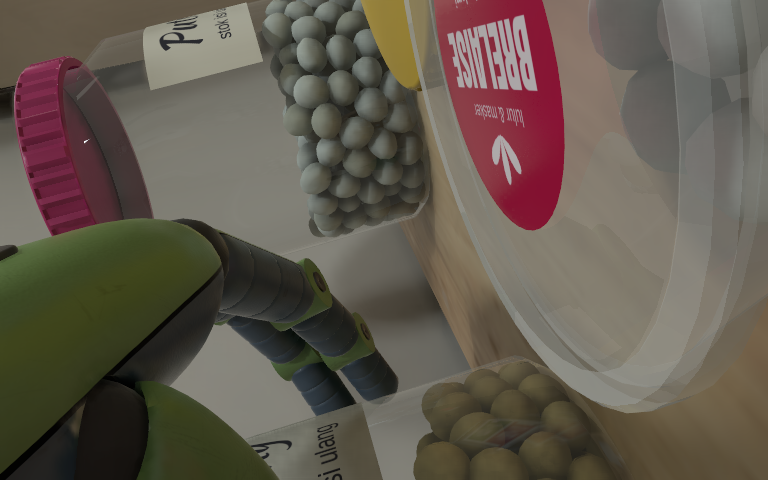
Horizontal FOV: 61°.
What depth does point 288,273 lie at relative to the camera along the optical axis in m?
0.162

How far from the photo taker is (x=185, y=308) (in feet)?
0.331

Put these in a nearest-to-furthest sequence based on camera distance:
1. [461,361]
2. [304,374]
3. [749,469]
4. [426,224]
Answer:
[749,469] < [304,374] < [426,224] < [461,361]

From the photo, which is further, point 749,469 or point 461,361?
point 461,361

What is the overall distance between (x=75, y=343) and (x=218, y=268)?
4.4cm

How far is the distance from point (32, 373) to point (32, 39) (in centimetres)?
69.6

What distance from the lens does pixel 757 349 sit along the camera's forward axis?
82 mm

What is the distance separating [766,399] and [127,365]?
0.268 ft

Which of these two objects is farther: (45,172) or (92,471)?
(45,172)

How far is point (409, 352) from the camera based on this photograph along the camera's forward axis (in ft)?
1.076

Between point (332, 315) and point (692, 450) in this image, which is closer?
point (692, 450)

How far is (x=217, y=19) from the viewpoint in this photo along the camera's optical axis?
0.244 m

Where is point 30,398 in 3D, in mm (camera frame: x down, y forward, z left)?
(16, 66, 35)

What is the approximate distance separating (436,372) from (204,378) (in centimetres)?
12.1

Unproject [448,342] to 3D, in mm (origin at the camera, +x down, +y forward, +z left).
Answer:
(51, 329, -32)

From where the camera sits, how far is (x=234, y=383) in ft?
1.089

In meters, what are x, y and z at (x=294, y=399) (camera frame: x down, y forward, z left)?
(0.077, 0.316, 0.043)

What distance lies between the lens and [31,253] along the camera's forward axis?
89 millimetres

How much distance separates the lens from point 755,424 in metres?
0.088

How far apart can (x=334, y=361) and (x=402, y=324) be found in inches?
5.62

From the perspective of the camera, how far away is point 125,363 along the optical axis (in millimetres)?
83

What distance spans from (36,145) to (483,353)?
178 millimetres

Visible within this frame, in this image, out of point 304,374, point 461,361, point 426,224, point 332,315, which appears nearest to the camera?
point 332,315
